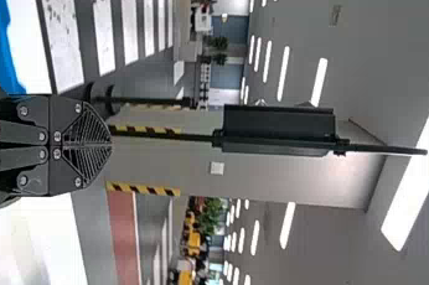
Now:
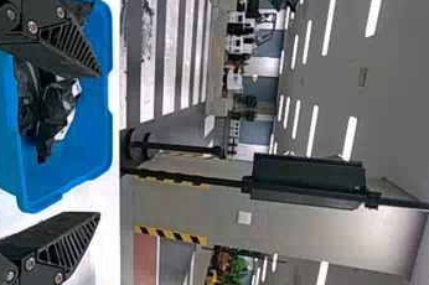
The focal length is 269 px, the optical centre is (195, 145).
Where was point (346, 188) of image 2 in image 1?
[316, 137]
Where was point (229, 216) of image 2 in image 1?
[202, 167]
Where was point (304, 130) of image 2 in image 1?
[275, 73]
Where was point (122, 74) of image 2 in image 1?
[70, 20]
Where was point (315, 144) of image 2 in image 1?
[286, 87]
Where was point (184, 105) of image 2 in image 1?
[149, 52]
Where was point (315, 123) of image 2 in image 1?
[286, 65]
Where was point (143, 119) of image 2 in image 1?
[103, 71]
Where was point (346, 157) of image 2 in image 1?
[315, 100]
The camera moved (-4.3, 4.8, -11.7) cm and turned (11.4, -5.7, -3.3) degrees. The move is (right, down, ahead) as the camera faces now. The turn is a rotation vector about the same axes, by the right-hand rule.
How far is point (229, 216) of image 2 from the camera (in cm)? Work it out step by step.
Match in image 1: (202, 167)
Lens distortion: small
Corrected for the turn = (202, 167) rotated by (-11.4, 5.7, 3.3) degrees = (227, 224)
Disparity in y = 224 - 216 = 8 px, too small to triangulate
Depth by eye ≈ 268.5 cm
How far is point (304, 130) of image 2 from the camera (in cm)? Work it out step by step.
Match in image 1: (275, 73)
Lens distortion: small
Corrected for the turn = (275, 73) rotated by (-11.4, 5.7, 3.3) degrees = (305, 132)
Disparity in y = 132 - 130 = 2 px, too small to triangulate
Depth by eye ≈ 717.4 cm
